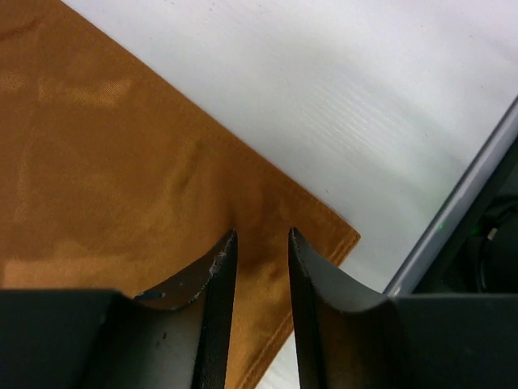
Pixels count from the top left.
How far forward, along the gripper's axis, is the cloth at (x=123, y=182) from the tips of the jaws, in centimeters?
Answer:
Looks like 1.9 centimeters.
Align with the cloth at (x=123, y=182): left or right?
Answer:
Easy: left.
